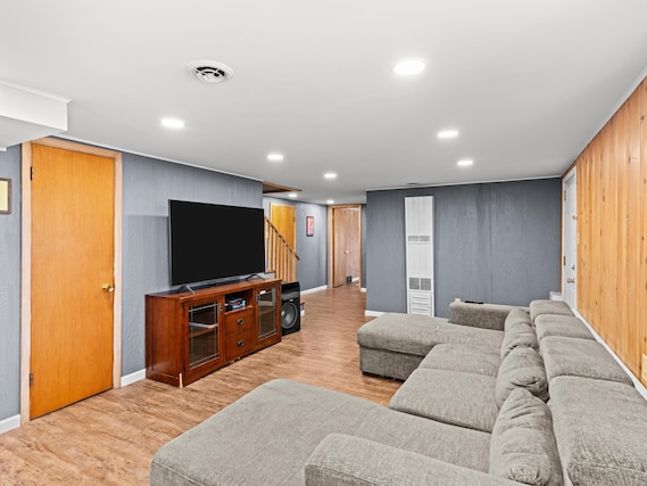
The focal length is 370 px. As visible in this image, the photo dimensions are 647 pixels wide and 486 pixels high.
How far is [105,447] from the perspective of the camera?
98.2 inches

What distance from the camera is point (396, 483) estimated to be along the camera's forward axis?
1.13 meters

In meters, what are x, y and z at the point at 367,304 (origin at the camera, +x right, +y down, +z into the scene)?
(0.77, 1.07, 6.51)

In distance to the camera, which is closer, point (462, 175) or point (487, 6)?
point (487, 6)

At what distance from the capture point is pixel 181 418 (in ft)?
9.59

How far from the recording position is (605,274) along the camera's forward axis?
255cm

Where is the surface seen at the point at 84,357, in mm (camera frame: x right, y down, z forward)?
(-2106, 1013, 3261)

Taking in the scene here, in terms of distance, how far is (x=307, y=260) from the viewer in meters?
9.01

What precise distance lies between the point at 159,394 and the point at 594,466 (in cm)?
329

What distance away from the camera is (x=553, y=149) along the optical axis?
11.9 ft

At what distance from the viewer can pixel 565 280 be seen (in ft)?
15.4

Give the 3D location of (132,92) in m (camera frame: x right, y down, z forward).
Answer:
(-1.10, -0.86, 2.13)

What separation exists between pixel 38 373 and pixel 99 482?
4.28ft

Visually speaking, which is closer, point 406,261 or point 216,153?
point 216,153

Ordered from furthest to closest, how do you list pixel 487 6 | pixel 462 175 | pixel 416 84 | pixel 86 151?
pixel 462 175 > pixel 86 151 > pixel 416 84 > pixel 487 6

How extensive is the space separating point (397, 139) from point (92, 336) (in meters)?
3.21

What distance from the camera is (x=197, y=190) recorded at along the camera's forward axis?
437cm

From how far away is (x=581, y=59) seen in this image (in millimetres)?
1765

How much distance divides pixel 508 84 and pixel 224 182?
356cm

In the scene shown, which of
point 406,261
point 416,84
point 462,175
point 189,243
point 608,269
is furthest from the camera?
point 406,261

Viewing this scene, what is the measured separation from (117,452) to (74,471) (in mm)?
251

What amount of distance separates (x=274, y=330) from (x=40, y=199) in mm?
2982
